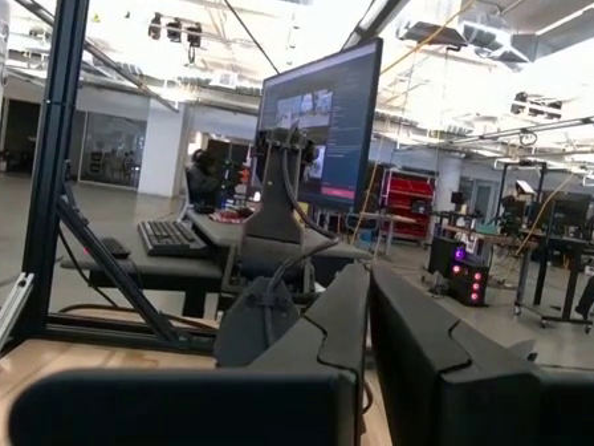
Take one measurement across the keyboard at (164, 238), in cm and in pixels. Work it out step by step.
Real size ≈ 15.2 cm
Opposite edges: (142, 238), (199, 238)
Size in the image = 199 - 142 = 57 px
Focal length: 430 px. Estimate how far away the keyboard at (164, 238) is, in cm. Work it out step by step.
Distance from the camera = focal length × real size / size in the image = 430 × 15.2 / 57 = 114.7 cm
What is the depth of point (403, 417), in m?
0.076
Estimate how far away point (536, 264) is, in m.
5.603
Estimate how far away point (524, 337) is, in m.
4.109
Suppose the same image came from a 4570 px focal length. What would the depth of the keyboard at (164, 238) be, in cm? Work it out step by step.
Distance from the camera = focal length × real size / size in the image = 4570 × 15.2 / 57 = 1218.7 cm
